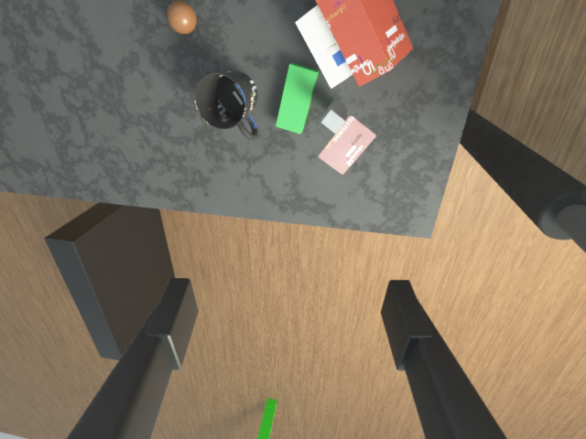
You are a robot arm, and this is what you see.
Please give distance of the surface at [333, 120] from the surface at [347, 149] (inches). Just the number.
4.2
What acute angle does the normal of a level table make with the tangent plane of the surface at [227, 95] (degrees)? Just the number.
90
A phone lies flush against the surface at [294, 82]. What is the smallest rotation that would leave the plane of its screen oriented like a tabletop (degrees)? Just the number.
0
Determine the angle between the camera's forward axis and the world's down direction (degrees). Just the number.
32
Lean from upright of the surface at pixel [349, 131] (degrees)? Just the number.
90
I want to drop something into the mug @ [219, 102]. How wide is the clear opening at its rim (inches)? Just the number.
2.9
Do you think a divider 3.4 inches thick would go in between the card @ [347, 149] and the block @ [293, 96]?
no
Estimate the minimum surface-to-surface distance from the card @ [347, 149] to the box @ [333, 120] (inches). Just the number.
0.4
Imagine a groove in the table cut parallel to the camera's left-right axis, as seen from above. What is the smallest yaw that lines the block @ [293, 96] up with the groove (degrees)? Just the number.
76
